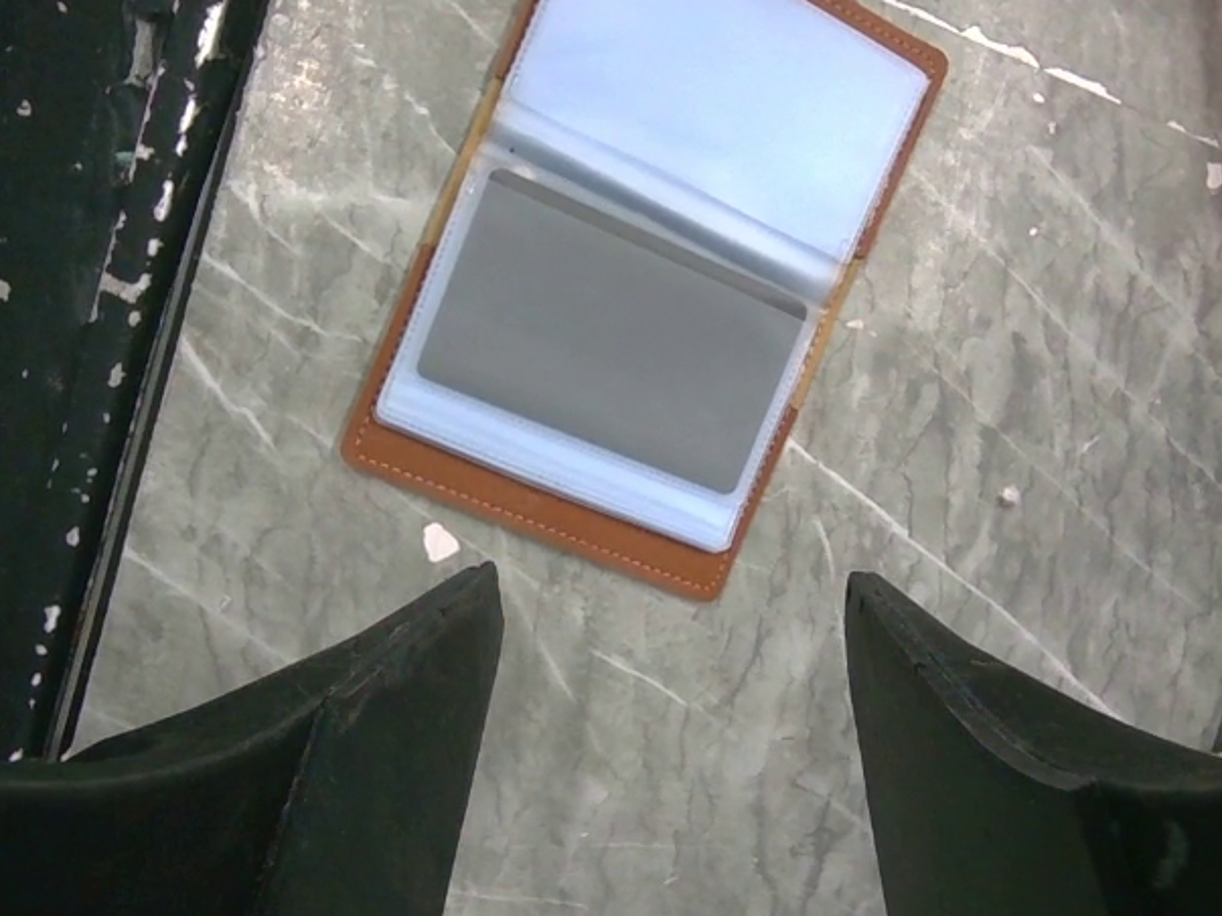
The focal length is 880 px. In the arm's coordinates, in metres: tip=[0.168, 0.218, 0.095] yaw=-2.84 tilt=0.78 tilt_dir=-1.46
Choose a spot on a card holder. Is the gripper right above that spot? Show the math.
Card holder: at (663, 201)
Where the gripper would land: (623, 523)
Gap right in the image ~ 0.011 m
Gap up in the image ~ 0.082 m
Image right, in the arm's axes = (cos(yaw), sin(yaw)) = (cos(-2.84), sin(-2.84)) = (-0.955, -0.297)
Image up, in the arm's axes = (-sin(yaw), cos(yaw)) = (0.297, -0.955)
Move = gap right * image right + gap up * image up = 0.011 * (-0.955, -0.297) + 0.082 * (0.297, -0.955) = (0.014, -0.082) m
New position = tip + move = (0.168, 0.218) + (0.014, -0.082) = (0.182, 0.136) m
Length of the move = sqrt(0.014**2 + (-0.082)**2) = 0.083 m
Lined up (within 0.02 m)? 0.083 >= 0.02, so no
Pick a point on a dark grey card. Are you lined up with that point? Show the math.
Dark grey card: at (598, 333)
Where the gripper would land: (623, 523)
Gap right in the image ~ -0.006 m
Gap up in the image ~ 0.048 m
Image right, in the arm's axes = (cos(yaw), sin(yaw)) = (cos(-2.84), sin(-2.84)) = (-0.955, -0.297)
Image up, in the arm's axes = (-sin(yaw), cos(yaw)) = (0.297, -0.955)
Move = gap right * image right + gap up * image up = -0.006 * (-0.955, -0.297) + 0.048 * (0.297, -0.955) = (0.020, -0.044) m
New position = tip + move = (0.168, 0.218) + (0.020, -0.044) = (0.188, 0.174) m
Length of the move = sqrt(0.020**2 + (-0.044)**2) = 0.048 m
Lined up (within 0.02 m)? 0.048 >= 0.02, so no
